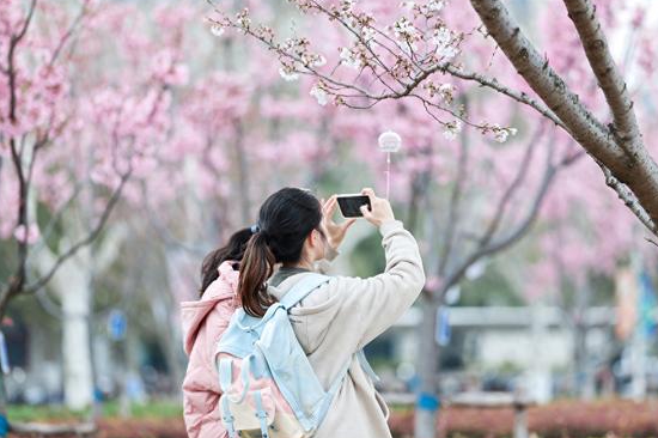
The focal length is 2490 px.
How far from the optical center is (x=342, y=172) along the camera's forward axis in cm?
4697

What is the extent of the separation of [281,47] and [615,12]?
12.0 meters

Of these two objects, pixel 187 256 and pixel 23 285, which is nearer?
pixel 23 285

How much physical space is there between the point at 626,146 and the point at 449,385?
1765 inches

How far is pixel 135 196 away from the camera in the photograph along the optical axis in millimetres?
35979

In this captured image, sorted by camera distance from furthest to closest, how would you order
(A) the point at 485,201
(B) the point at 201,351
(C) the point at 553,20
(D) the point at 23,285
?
1. (A) the point at 485,201
2. (C) the point at 553,20
3. (D) the point at 23,285
4. (B) the point at 201,351

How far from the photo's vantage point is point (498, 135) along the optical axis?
8811 mm

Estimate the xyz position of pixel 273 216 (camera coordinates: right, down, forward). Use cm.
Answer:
(-18, -1, 795)

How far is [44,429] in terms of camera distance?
18.2 metres

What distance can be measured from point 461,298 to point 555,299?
2530 cm

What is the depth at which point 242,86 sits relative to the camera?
2615 centimetres

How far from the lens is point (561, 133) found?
77.7 ft

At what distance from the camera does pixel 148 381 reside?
237 feet

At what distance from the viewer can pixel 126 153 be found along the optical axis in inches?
805

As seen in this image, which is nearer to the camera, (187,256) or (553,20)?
(553,20)

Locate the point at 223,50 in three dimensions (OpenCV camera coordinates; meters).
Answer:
(-1.22, -1.94, 28.73)

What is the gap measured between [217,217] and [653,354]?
45.5 metres

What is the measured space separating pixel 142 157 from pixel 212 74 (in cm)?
752

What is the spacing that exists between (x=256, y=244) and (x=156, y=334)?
6291cm

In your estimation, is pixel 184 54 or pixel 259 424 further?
pixel 184 54

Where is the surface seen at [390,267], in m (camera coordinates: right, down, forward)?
(0.19, 0.15, 7.87)

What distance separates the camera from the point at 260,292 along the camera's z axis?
26.4 ft

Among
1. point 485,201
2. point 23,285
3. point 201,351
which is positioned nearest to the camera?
point 201,351
